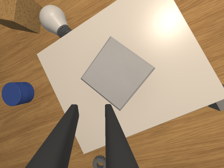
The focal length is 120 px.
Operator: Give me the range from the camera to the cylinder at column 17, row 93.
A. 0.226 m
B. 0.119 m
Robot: A. 0.226 m
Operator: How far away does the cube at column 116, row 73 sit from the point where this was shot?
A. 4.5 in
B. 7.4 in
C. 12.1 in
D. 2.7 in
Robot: A. 4.5 in
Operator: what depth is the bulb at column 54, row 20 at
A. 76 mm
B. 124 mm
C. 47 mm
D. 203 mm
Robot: D. 203 mm
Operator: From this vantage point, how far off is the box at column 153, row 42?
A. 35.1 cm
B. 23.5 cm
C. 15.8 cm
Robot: C. 15.8 cm
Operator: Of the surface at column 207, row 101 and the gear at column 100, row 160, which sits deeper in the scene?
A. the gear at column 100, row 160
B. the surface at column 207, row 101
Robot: A. the gear at column 100, row 160
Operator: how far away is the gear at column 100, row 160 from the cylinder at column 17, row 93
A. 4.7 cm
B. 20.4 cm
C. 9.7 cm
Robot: B. 20.4 cm
